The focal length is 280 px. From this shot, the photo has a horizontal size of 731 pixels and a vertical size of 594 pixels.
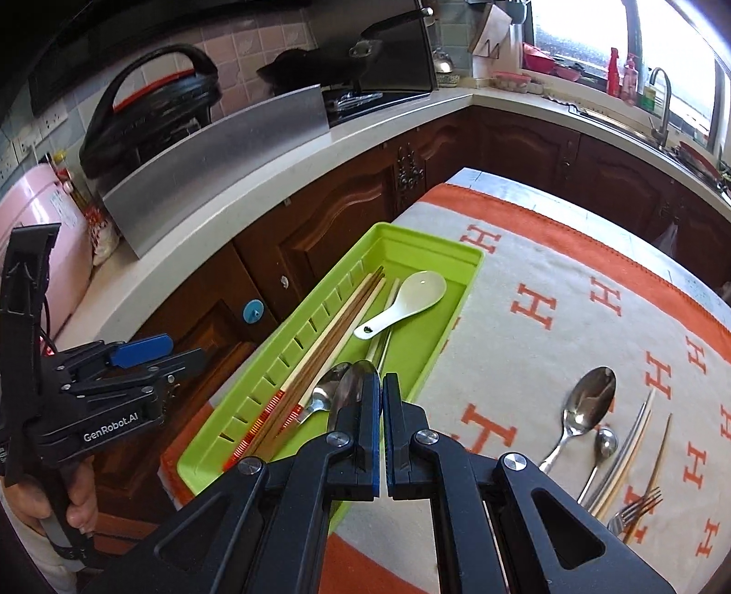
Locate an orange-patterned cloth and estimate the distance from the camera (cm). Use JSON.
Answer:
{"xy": [572, 329], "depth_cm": 22.3}

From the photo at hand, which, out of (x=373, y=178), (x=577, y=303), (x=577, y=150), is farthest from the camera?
(x=577, y=150)

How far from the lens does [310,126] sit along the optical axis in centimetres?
38.0

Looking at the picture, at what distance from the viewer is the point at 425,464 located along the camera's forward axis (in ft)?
0.223

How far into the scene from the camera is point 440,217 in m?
0.364

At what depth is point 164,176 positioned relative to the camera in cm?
23.9

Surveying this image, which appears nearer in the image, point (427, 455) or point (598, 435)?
point (427, 455)

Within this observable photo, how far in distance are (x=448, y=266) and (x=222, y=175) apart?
296mm

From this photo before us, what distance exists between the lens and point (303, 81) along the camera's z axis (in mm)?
513

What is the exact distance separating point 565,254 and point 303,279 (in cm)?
39.9

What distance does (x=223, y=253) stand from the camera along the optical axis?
318 millimetres

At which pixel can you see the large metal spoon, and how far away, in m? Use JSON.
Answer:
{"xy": [353, 393], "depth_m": 0.104}

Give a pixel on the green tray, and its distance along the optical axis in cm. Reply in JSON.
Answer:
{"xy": [457, 255], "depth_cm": 26.1}

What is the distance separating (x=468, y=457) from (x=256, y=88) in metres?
1.033

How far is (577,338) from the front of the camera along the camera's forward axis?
215 mm

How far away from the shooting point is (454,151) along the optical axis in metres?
0.745

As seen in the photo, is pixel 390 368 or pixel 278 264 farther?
pixel 278 264

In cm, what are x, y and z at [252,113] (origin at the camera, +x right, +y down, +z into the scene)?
(-15.1, -24.5, 29.4)

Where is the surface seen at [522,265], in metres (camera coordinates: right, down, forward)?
(0.181, -0.039, 0.288)

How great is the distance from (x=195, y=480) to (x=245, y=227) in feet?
0.947
